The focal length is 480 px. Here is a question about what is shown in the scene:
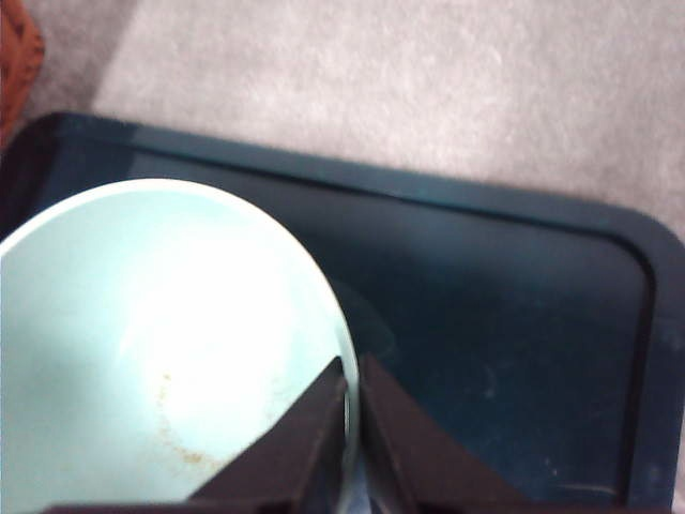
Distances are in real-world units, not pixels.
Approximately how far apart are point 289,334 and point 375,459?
0.235ft

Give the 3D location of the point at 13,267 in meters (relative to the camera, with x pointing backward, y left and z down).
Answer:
(-0.131, 0.091, 0.003)

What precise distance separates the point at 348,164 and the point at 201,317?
7.7 cm

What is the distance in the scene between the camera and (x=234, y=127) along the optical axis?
200 mm

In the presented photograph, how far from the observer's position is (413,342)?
165 mm

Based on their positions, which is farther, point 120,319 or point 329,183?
point 329,183

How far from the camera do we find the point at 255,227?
0.130 metres

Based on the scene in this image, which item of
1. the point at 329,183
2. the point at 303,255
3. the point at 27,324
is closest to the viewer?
the point at 303,255

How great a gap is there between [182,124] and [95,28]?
7.2cm

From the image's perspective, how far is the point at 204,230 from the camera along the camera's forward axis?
14.1 cm

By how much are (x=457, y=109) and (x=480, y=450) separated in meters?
0.122

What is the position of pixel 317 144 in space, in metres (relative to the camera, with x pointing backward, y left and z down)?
(-0.191, 0.013, -0.044)

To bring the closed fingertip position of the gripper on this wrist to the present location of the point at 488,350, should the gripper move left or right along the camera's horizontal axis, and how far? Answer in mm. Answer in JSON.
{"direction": "right", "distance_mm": 45}

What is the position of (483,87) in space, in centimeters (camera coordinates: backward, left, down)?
(-18.5, -5.1, -6.4)

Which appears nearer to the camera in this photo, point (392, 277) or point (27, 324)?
point (27, 324)

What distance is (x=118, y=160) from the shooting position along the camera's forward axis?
20.3 cm

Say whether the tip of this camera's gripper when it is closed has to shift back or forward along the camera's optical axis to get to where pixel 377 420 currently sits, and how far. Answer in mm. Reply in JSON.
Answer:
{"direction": "back", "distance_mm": 34}

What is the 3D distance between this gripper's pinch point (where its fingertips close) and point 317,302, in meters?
0.020

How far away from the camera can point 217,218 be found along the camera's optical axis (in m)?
0.135

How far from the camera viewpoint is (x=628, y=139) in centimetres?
17.1

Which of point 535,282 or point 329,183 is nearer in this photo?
point 535,282

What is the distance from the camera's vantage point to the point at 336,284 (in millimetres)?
175

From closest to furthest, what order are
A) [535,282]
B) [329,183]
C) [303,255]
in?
[303,255]
[535,282]
[329,183]

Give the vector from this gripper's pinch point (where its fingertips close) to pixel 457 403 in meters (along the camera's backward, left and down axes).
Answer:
(-0.035, -0.034, 0.019)

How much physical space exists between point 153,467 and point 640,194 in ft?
0.622

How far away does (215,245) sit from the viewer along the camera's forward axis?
0.482ft

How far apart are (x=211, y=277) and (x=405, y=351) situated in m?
0.070
